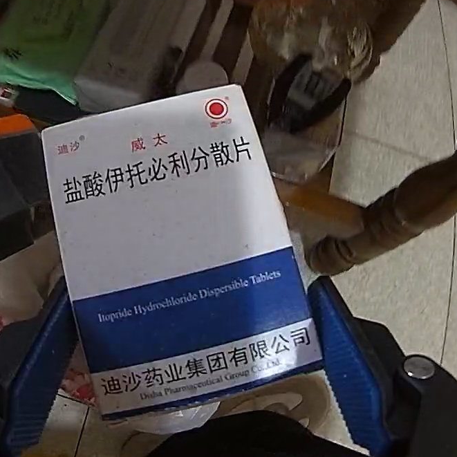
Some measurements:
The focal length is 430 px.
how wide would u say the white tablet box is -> ~5.9 cm
